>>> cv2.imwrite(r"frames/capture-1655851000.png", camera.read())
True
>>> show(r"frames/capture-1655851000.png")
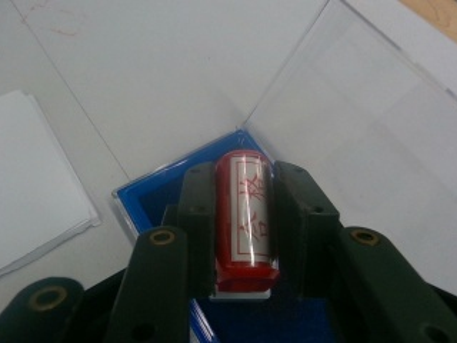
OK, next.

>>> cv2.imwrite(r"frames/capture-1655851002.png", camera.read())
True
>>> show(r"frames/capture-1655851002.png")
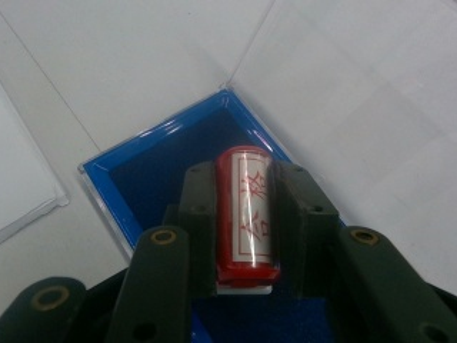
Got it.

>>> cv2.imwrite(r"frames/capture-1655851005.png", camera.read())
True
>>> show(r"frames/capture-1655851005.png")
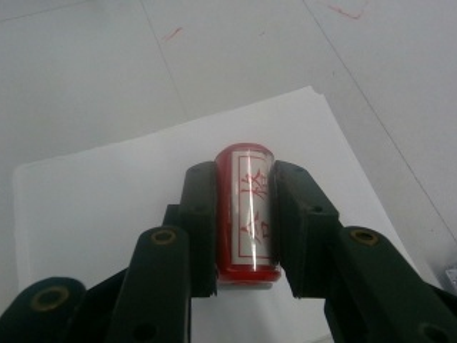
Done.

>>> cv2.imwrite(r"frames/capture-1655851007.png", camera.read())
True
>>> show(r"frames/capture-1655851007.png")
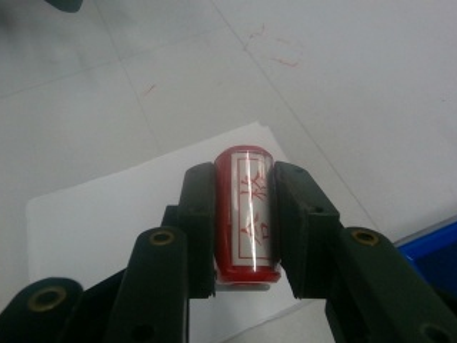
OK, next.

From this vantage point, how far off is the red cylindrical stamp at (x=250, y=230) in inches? 3.7
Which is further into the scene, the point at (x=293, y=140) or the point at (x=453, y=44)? point at (x=453, y=44)
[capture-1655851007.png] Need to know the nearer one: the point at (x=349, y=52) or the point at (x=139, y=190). point at (x=139, y=190)
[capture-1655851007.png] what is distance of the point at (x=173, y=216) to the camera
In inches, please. 3.3
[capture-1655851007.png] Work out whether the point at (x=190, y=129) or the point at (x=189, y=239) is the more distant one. point at (x=190, y=129)
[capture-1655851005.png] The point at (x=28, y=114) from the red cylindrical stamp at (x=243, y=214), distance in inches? 4.8
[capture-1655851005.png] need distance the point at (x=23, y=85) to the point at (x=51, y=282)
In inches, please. 5.3
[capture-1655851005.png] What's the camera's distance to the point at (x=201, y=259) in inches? 3.1
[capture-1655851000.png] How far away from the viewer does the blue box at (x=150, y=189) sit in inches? 6.3
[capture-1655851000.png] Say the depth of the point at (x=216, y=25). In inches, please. 9.9
